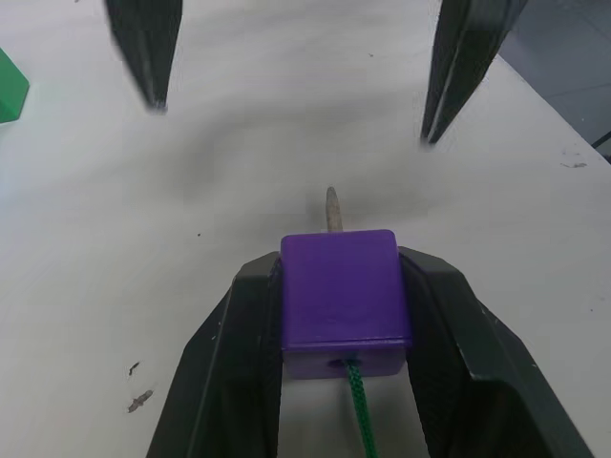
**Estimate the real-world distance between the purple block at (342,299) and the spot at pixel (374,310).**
0.7 cm

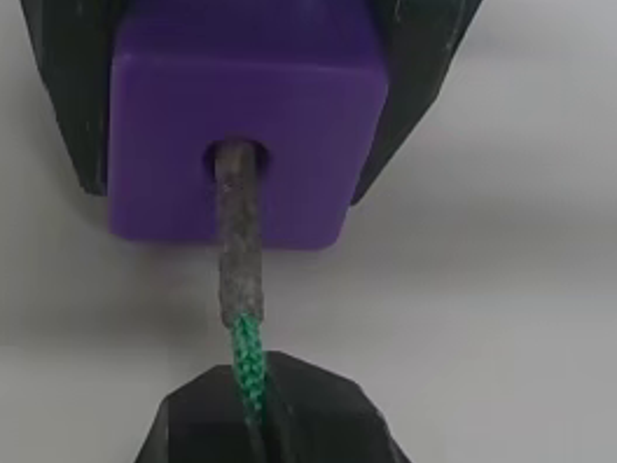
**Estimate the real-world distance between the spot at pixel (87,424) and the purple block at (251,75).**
4.3 cm

